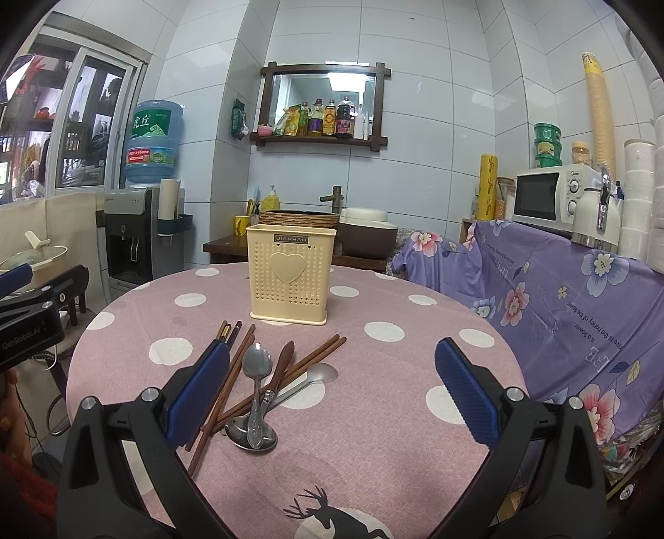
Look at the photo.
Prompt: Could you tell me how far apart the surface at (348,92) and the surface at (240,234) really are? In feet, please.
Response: Roughly 3.4 feet.

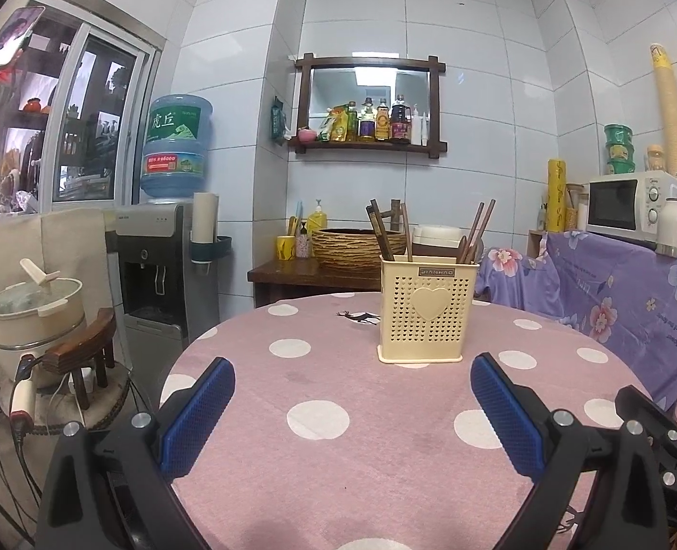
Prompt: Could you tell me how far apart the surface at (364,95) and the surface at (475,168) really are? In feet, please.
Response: Roughly 2.2 feet.

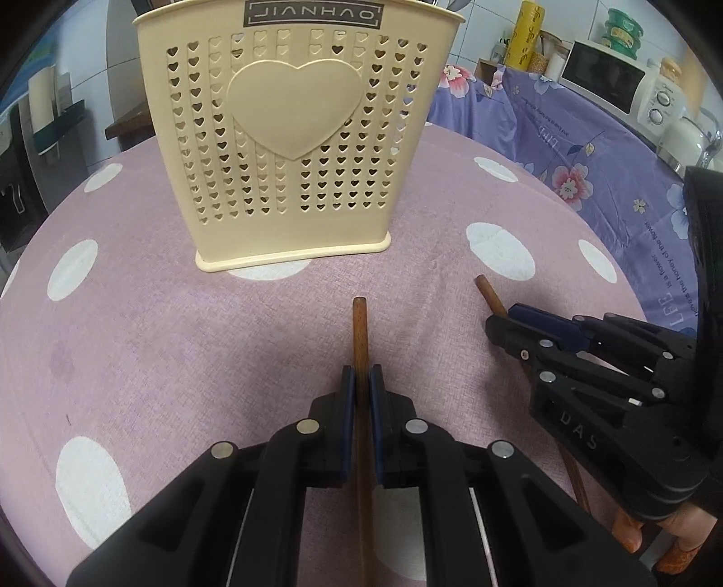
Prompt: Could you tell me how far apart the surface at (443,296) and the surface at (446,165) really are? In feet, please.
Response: Roughly 0.7 feet.

